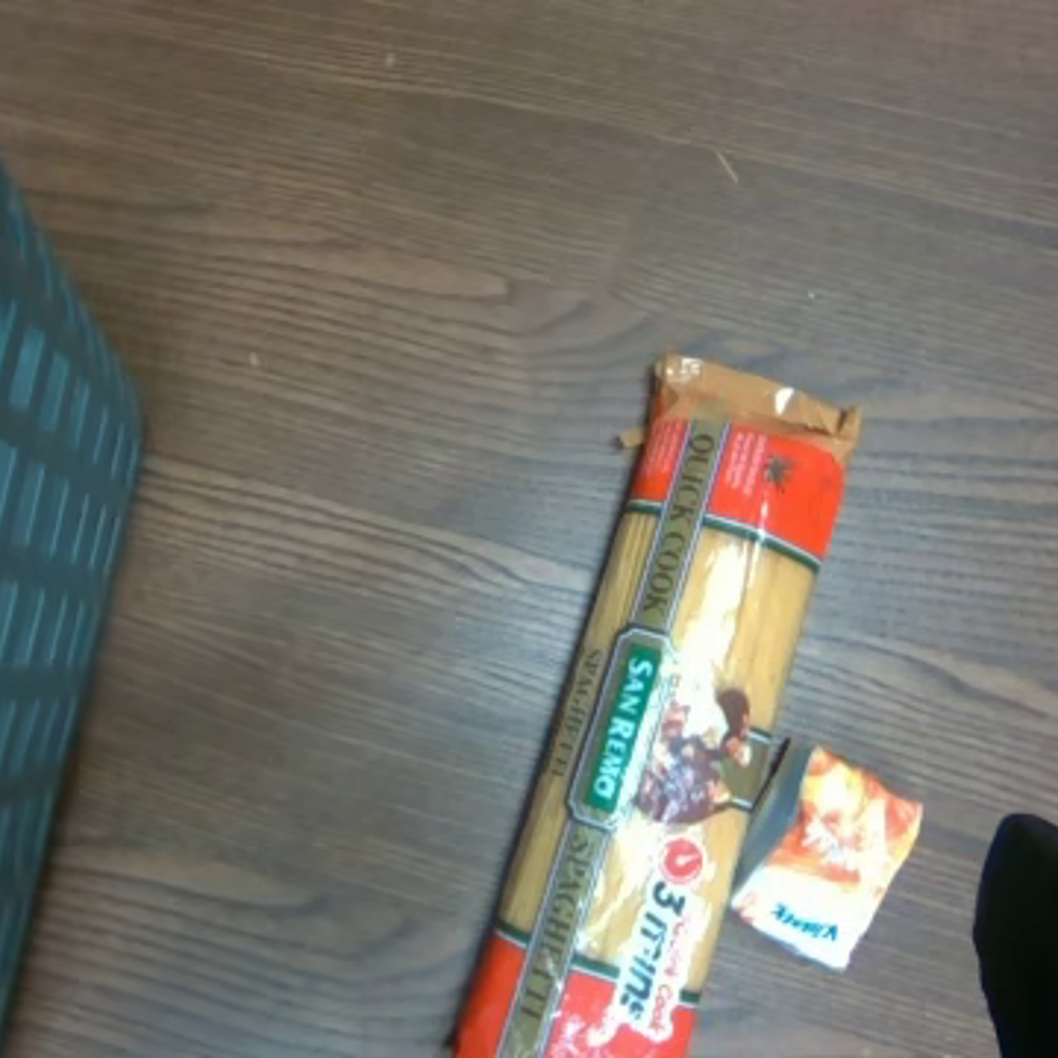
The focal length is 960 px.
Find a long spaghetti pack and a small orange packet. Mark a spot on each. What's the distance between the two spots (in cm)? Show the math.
Long spaghetti pack: pixel (653, 768), depth ≈ 37.1 cm
Small orange packet: pixel (830, 839), depth ≈ 37.1 cm
Gap in the image plane ≈ 7.5 cm
Depth gap = 37.1 − 37.1 = 0.0 cm
Straight-line distance = √(gap in the image plane² + depth gap²) = √(7.5² + 0.0²) = 7.5 cm
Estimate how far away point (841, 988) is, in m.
0.392
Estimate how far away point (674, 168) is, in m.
0.452
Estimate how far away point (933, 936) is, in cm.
39.6
